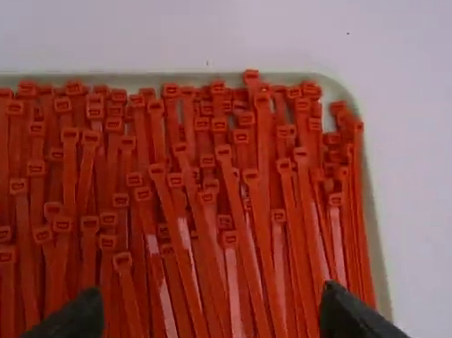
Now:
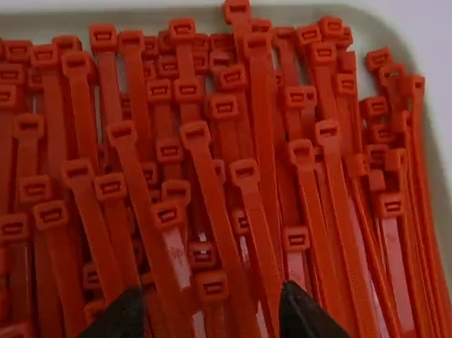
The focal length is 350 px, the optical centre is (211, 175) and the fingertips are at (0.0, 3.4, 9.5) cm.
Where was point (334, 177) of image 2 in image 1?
[303, 182]
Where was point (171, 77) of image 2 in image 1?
[209, 116]
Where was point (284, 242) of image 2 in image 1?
[271, 216]
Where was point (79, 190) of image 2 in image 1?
[158, 181]
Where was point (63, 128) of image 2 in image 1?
[146, 145]
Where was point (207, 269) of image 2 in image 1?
[227, 229]
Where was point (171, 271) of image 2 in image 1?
[207, 230]
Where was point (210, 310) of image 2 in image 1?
[228, 251]
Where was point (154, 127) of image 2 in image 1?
[198, 146]
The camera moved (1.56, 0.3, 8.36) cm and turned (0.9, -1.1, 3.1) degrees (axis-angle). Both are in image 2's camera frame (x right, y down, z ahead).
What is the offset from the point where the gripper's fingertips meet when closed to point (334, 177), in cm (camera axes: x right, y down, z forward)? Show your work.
In image 1: (303, 182)
Lens distortion: small
With the camera's turn undone = (303, 182) rotated by (-0.9, 1.1, -3.1) degrees = (311, 182)
Disparity in x = 311 - 334 = -23 px
Pixels from centre = 311 - 211 = 100 px
Depth = (focal length * move right - pixels from centre * move ahead) / disparity = (350 * 1.56 - 100 * 8.36) / (-23) = (546 - 836) / (-23) = -290 / (-23) = 12.6 cm
Right of the camera = (x - centre x) * depth / focal length = (334 - 211) * 12.6 / 350 = 4.4 cm
Down from the camera = (y - centre y) * depth / focal length = (177 - 175) * 12.6 / 350 = 0.1 cm
Offset = (right, down, depth) - fingertips = (4.4, 0.1, 12.6) - (0.0, 3.4, 9.5) = (4.4, -3.3, 3.1) cm
Between the fingers? no
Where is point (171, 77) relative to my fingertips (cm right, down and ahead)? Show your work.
In image 1: (209, 116)
Lens distortion: small
With the camera's turn undone = (209, 116) rotated by (-0.9, 1.1, -3.1) degrees = (213, 122)
Disparity in y = 122 - 77 = 45 px
Pixels from centre = 122 - 175 = -53 px
Depth = (focal length * move down - pixels from centre * move ahead) / disparity = (350 * 0.3 - (-53) * 8.36) / 45 = (105 - (-443.08)) / 45 = 548.08 / 45 = 12.2 cm
Right of the camera = (x - centre x) * depth / focal length = (171 - 211) * 12.2 / 350 = -1.4 cm
Down from the camera = (y - centre y) * depth / focal length = (77 - 175) * 12.2 / 350 = -3.4 cm
Offset = (right, down, depth) - fingertips = (-1.4, -3.4, 12.2) - (0.0, 3.4, 9.5) = (-1.4, -6.8, 2.7) cm
Between the fingers? no
